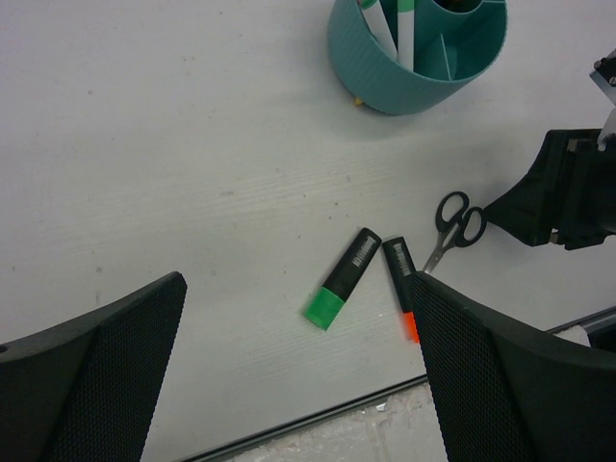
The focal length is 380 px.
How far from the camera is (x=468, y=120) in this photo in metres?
0.42

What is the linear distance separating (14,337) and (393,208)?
347mm

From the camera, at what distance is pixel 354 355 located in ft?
1.19

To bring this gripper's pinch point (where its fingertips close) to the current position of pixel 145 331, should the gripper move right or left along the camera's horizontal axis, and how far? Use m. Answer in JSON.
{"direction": "left", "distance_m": 0.043}

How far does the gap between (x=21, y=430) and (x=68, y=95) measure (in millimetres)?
333

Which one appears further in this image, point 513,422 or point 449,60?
point 449,60

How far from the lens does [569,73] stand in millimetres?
473

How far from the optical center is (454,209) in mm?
406

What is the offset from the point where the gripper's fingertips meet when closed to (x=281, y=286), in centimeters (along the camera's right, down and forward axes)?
(-2.2, 2.4, 20.1)

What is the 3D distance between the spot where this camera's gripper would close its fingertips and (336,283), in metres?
0.20

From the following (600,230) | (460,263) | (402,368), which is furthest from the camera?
(460,263)

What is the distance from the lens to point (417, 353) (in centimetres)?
37.9

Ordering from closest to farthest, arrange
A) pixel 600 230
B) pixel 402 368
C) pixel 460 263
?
pixel 600 230, pixel 402 368, pixel 460 263

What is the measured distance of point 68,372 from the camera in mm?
78

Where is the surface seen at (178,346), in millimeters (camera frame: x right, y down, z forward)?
(-116, 97, 320)

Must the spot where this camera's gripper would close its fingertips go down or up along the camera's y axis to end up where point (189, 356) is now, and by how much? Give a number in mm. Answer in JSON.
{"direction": "down", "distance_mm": 81}

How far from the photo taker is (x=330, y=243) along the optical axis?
1.201 ft

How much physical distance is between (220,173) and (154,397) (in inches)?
9.89

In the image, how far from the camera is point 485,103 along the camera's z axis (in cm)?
43.3

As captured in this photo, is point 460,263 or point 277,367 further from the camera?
point 460,263

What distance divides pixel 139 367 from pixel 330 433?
280mm

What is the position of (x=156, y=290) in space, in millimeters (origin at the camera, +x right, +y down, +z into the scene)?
(-52, 18, 122)

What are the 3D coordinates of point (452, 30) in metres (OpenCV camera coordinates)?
(0.115, -0.169, 0.308)

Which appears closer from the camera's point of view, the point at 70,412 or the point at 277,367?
the point at 70,412

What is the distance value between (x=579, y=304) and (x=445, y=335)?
0.43 meters

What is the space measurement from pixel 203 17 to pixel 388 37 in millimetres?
180

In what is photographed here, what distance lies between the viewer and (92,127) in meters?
0.32
